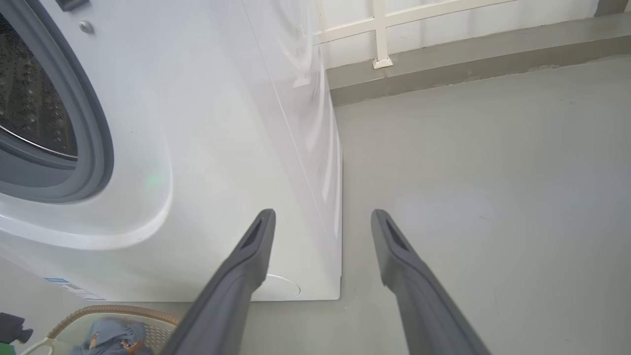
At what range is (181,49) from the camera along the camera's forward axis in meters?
0.13

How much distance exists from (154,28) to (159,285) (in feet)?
1.30

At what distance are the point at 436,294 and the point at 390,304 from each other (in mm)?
349

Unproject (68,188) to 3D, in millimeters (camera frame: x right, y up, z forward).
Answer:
(-268, -12, 246)

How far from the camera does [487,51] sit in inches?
29.16

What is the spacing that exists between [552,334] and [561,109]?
1.832 feet

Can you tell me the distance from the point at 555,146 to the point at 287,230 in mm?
607

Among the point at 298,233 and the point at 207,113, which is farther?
the point at 298,233

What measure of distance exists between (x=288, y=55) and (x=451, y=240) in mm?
388

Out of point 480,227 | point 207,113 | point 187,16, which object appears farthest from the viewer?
point 480,227

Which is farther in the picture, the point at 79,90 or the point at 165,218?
the point at 165,218

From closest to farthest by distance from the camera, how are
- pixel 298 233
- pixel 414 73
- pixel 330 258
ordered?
pixel 298 233 → pixel 330 258 → pixel 414 73

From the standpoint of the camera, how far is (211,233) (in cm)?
25.7

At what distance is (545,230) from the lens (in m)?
0.38

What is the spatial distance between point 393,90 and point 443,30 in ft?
0.93

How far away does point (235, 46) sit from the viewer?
0.455 ft

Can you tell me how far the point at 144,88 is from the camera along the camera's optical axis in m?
0.17

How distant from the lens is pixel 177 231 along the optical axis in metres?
0.26

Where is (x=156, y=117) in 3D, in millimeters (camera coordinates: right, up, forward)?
(-116, 43, 171)

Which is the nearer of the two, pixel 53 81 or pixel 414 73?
pixel 53 81

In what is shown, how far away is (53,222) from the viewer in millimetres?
308

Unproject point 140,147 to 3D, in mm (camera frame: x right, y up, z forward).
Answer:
(-156, 26, 208)

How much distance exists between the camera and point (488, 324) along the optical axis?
310mm
